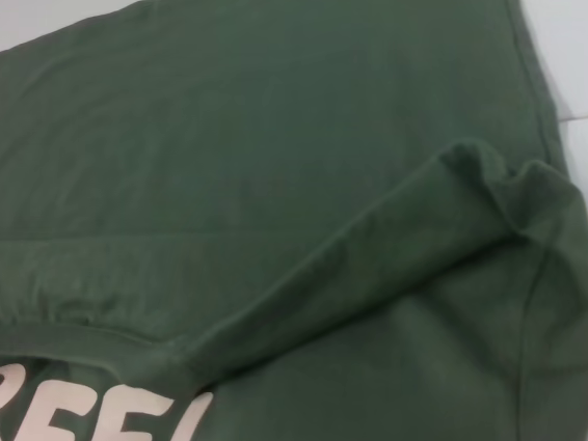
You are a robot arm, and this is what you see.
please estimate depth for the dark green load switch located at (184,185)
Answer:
I can't see the dark green load switch here.
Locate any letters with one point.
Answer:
(63,434)
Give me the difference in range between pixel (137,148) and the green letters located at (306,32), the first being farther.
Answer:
I can't spot any green letters.
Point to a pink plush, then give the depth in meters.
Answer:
I don't see the pink plush anywhere in the frame.
